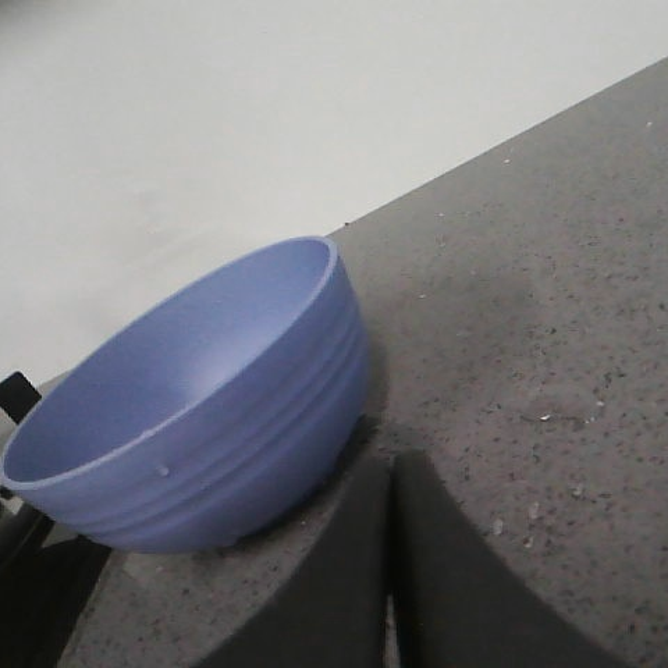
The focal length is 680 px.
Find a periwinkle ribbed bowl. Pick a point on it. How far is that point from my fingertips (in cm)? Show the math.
Where the fingertips would meet: at (399, 504), depth: about 11.7 cm
Periwinkle ribbed bowl: at (188, 409), depth: about 19.7 cm
Forward = object depth - fingertip depth = 19.7 - 11.7 = 8.0 cm
Right of the fingertips: about -6.0 cm
Down from the fingertips: about -0.6 cm
Total distance = sqrt(forward^2 + right^2 + down^2) = sqrt(8.0^2 + (-6.0)^2 + (-0.6)^2) = 10.0 cm
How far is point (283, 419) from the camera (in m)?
0.215
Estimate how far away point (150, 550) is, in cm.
22.8
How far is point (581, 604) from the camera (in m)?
0.169
